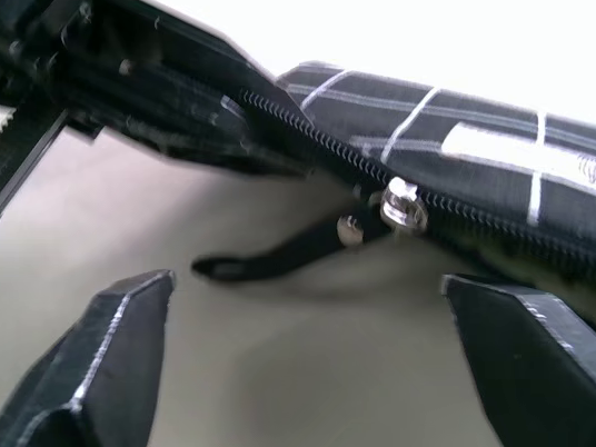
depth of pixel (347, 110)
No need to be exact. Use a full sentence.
In this image, the depth of pixel (347, 110) is roughly 15 cm.
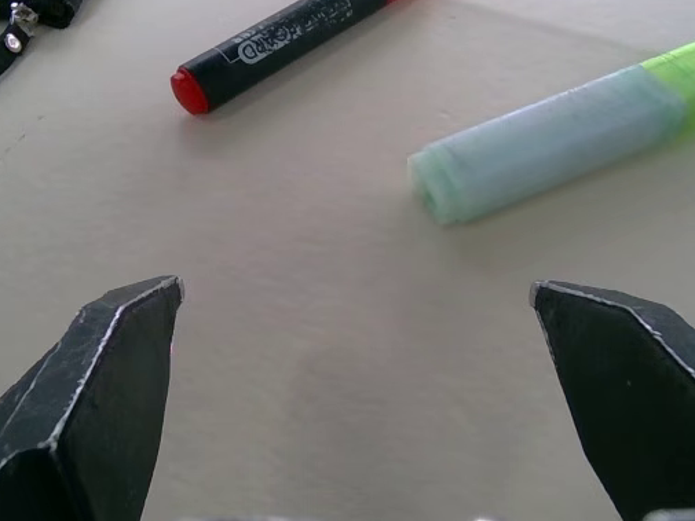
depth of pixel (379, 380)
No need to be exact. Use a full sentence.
In this image, the depth of pixel (379, 380) is roughly 13 cm.
